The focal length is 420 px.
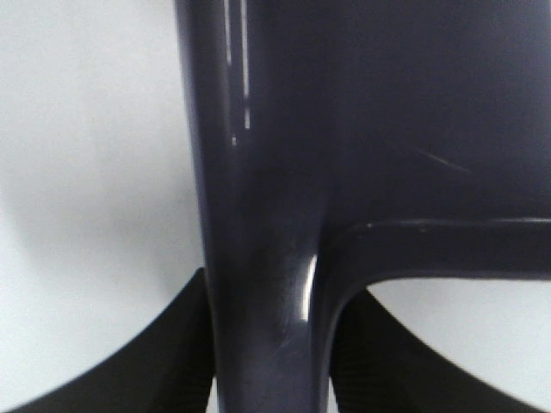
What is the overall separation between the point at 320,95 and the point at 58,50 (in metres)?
0.069

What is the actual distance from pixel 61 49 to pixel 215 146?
46 millimetres

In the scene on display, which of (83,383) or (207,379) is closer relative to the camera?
(83,383)

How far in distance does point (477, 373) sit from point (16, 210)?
16.7cm

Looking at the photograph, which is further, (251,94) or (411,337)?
(251,94)

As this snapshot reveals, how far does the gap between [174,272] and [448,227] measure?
86mm

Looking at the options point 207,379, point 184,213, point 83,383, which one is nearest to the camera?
point 83,383

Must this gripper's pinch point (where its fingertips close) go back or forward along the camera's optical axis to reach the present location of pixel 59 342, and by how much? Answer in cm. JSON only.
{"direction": "forward", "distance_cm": 3.8}

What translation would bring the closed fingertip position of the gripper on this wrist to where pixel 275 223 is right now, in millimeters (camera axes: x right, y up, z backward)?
(1, 22, 2)

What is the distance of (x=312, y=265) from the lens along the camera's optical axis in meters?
0.121

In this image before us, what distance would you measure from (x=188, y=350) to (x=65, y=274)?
8.5cm

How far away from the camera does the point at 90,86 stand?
0.376 feet

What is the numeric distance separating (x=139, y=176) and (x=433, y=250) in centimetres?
8.8

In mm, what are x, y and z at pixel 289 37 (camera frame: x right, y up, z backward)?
(4, 37, -104)

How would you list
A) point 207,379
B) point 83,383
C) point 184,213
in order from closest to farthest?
point 83,383 → point 207,379 → point 184,213

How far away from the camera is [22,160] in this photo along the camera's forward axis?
12.6 cm

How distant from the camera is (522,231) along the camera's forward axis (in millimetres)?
120

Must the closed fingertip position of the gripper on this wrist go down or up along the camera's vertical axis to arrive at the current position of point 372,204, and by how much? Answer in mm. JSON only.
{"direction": "up", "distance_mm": 27}

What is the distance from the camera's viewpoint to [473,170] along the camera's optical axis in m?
0.115

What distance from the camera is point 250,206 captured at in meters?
0.117

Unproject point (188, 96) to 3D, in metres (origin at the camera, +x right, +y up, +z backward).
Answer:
(-0.023, 0.024, -0.113)

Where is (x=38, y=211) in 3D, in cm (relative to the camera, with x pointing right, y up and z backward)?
(-7.3, -0.7, -13.3)

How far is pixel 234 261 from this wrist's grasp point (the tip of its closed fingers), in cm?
1.6

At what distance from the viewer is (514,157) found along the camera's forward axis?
113 mm

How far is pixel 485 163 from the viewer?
114mm

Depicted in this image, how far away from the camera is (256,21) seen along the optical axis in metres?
0.103
